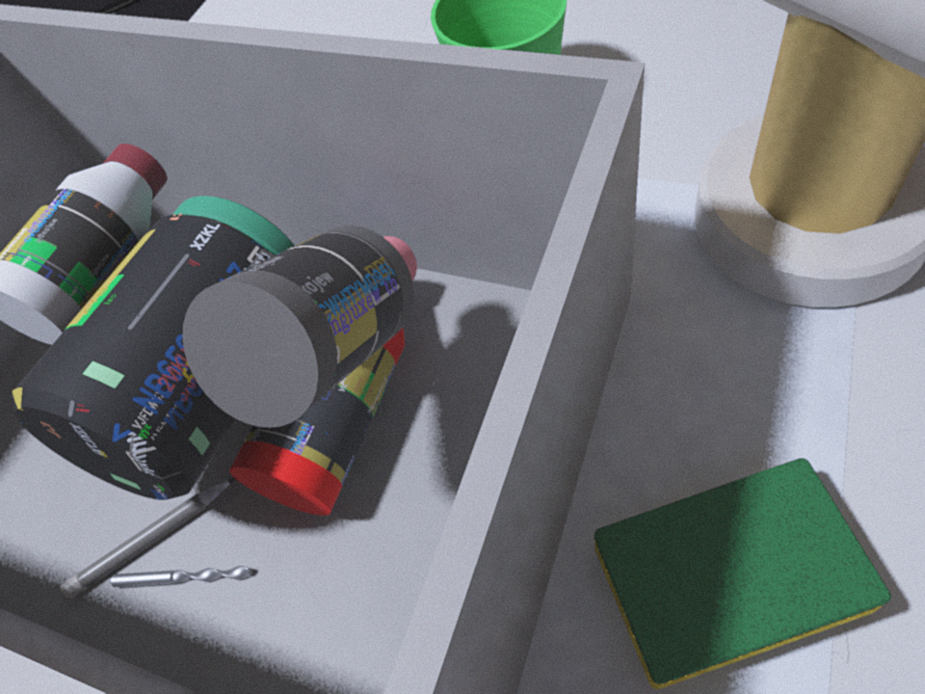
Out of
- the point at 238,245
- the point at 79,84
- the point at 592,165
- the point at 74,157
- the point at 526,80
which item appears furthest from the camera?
the point at 74,157

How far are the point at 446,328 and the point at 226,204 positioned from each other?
0.500ft

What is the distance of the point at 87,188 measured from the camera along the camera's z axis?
36.4 cm

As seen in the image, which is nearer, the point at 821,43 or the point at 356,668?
the point at 821,43

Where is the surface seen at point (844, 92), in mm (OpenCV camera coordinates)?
(176, -117, 338)

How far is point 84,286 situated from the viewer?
0.355m

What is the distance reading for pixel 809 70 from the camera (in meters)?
0.344

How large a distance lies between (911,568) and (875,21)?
246 mm

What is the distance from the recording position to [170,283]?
1.112 feet

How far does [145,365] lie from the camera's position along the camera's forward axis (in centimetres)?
31.8

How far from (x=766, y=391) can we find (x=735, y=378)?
0.018 meters

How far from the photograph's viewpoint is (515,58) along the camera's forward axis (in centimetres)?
32.7

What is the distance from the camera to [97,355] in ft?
1.035

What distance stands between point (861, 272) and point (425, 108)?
0.821 ft

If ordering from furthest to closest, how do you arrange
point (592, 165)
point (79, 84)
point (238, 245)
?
point (79, 84)
point (238, 245)
point (592, 165)

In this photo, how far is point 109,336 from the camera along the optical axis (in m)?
0.321

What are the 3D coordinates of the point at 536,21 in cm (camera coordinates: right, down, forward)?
(5.2, -23.1, 52.2)

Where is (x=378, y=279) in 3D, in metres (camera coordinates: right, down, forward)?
(-0.037, -0.030, 0.322)

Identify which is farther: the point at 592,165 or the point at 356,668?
the point at 356,668

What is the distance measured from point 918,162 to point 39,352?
57.2 cm

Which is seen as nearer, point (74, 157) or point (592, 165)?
point (592, 165)

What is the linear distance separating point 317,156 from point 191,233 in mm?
99

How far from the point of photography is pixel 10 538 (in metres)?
0.431
